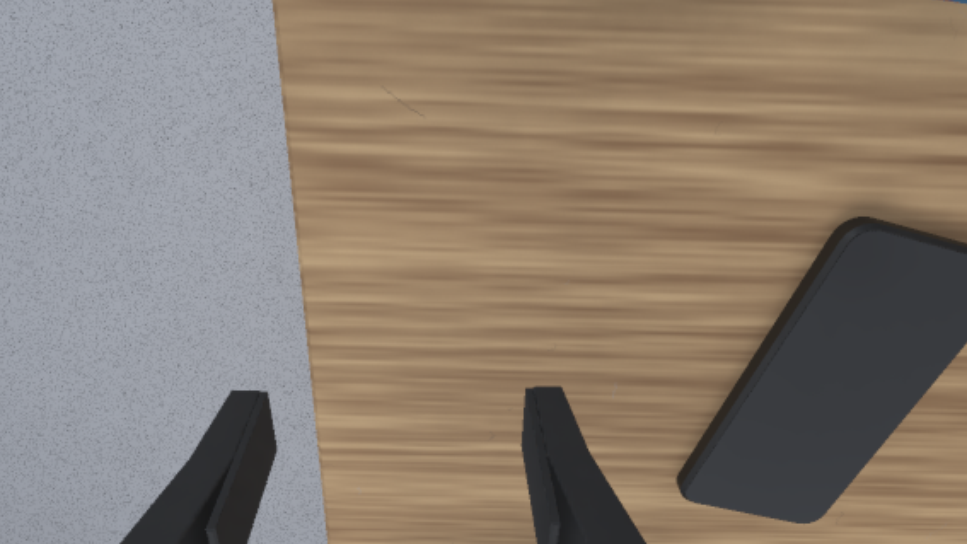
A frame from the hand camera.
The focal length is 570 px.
**Operator check: the phone at (841, 369) left or right of TCP?**
right

**Relative to the TCP, is pixel (323, 181) off to the right? Reply YES or NO.**
NO

**How far forward must the end effector still travel before its fingertips draw even with the phone at (841, 369) (cm)?**
7.0 cm

